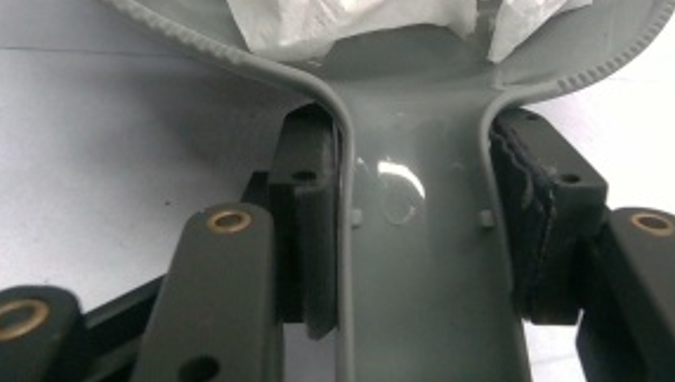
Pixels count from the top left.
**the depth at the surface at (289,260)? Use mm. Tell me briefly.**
81 millimetres from the camera.

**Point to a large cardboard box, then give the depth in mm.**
There isn't a large cardboard box in this view.

